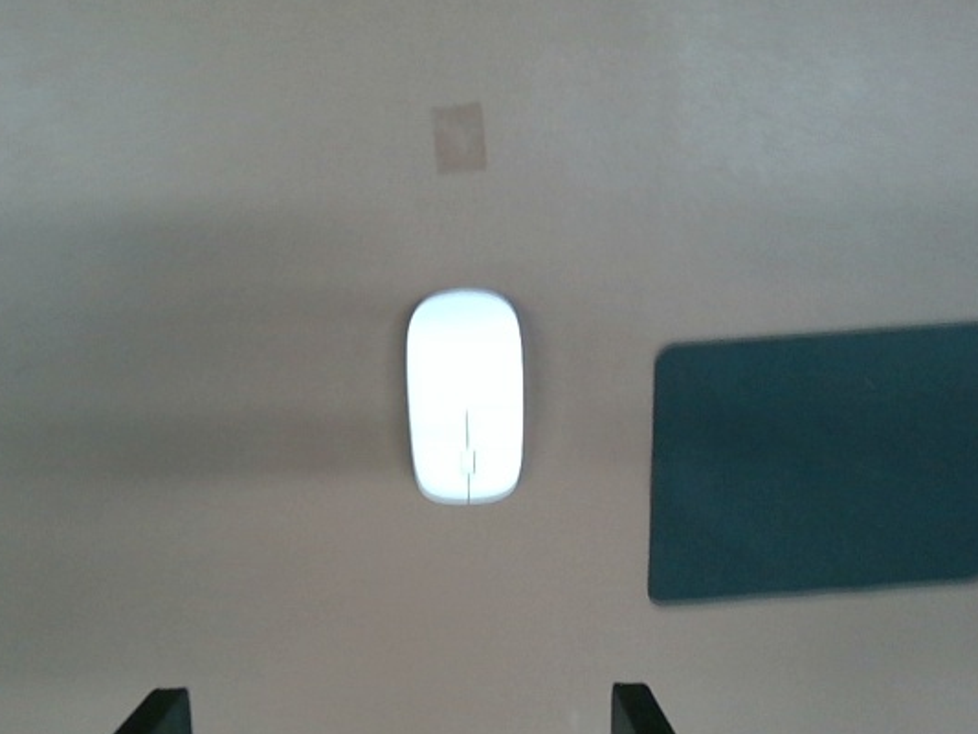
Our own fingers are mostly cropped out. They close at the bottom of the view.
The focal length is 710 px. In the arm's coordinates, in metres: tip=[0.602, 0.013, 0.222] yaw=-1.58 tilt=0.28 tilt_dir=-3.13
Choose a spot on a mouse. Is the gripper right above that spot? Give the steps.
Mouse: pixel (465, 395)
Where the gripper would land: (425, 399)
Gap right in the picture ~ 0.021 m
Gap up in the picture ~ 0.001 m
Picture right, in the arm's axes = (cos(yaw), sin(yaw)) = (cos(-1.58), sin(-1.58)) = (-0.009, -1.000)
Picture up, in the arm's axes = (-sin(yaw), cos(yaw)) = (1.000, -0.009)
Move = gap right * picture right + gap up * picture up = 0.021 * (-0.009, -1.000) + 0.001 * (1.000, -0.009) = (0.001, -0.021) m
New position = tip + move = (0.602, 0.013) + (0.001, -0.021) = (0.603, -0.008) m
Distance to move = sqrt(0.001**2 + (-0.021)**2) = 0.021 m
Lined up (within 0.02 m)? 0.021 >= 0.02, so no
